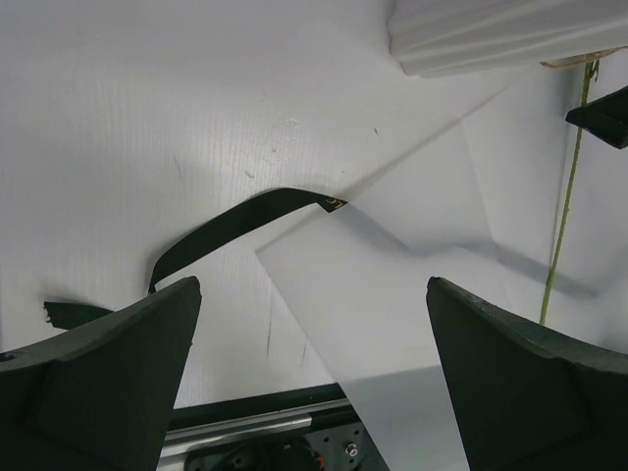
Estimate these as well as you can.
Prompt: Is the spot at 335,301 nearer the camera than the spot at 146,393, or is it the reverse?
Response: The spot at 146,393

